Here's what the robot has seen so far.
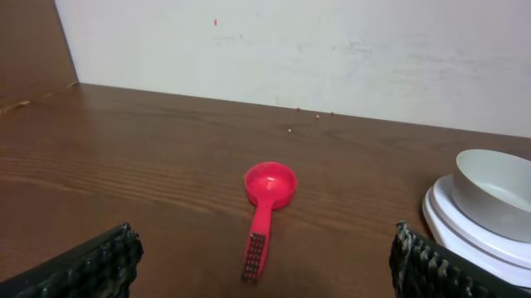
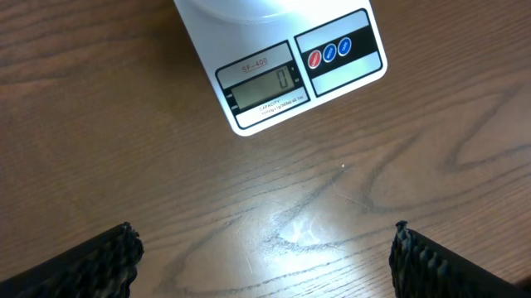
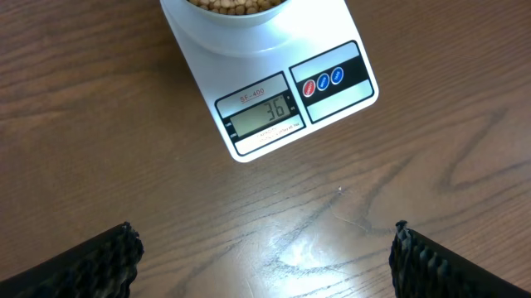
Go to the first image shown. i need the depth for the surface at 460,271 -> Approx. 6.7 centimetres.
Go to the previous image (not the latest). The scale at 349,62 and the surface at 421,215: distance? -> Approx. 17.0 centimetres.
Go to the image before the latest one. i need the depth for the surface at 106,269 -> Approx. 8.1 centimetres.
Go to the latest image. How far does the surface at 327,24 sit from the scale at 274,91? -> Approx. 7.7 centimetres.
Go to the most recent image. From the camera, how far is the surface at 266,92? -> Approx. 23.9 centimetres.
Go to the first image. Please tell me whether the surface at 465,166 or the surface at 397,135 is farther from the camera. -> The surface at 397,135.
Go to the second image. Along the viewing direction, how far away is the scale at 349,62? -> Approx. 23.7 centimetres.
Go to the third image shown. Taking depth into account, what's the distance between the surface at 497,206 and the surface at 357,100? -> Approx. 19.3 centimetres.
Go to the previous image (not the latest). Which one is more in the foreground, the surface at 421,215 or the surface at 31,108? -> The surface at 31,108.
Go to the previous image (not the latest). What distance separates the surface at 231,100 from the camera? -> Approx. 22.9 centimetres.
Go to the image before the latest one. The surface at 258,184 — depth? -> Approx. 25.5 centimetres.
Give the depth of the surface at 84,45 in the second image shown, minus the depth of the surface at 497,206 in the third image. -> -4.7 centimetres.
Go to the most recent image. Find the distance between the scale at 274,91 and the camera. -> Approx. 24.0 centimetres.
